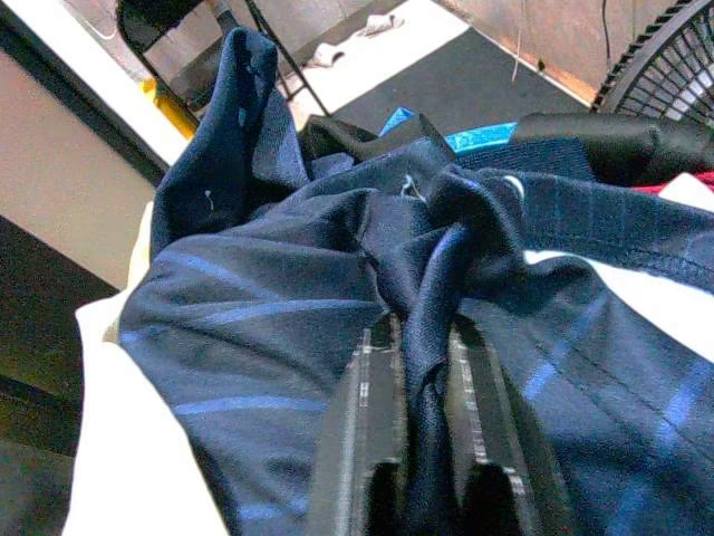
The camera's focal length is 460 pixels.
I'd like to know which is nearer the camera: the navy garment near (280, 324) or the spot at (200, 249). The navy garment near (280, 324)
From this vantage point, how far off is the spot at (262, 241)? 13 centimeters
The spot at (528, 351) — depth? 10 centimeters
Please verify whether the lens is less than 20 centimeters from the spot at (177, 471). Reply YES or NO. YES
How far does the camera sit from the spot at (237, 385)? 10 centimeters
